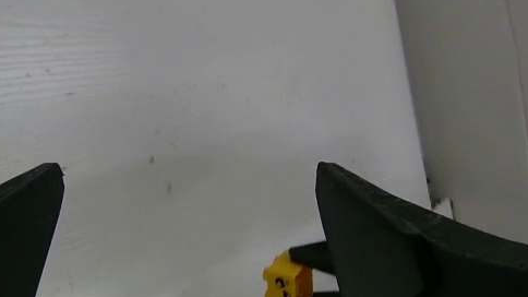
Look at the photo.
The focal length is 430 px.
[request] How far sideways must you move the gripper to be aligned with the tiny orange plastic brick? In inches, please. Answer in a sentence.
[reply] Measured sideways from the fingers, the position of the tiny orange plastic brick is 2.5 in right.
[request] From the camera, how far is the tiny orange plastic brick? In inches, please. Answer in a sentence.
[reply] The depth of the tiny orange plastic brick is 11.1 in.
